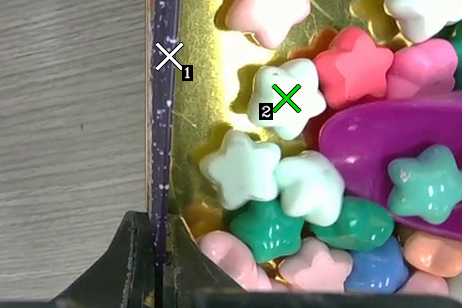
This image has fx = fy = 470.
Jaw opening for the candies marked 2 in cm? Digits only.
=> 2.4
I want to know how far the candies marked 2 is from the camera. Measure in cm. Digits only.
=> 15.2
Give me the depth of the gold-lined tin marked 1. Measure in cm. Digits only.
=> 9.6
